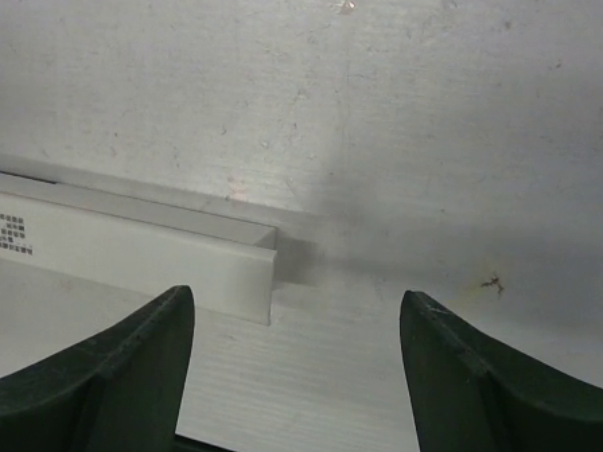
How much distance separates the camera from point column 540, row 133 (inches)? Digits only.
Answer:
6.5
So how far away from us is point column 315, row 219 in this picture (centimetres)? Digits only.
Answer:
19.8
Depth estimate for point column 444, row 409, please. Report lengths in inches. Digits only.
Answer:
4.0
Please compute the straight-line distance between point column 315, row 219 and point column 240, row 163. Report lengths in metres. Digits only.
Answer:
0.036
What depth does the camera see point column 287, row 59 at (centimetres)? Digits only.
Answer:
18.4
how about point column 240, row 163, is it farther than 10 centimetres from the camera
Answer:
Yes.
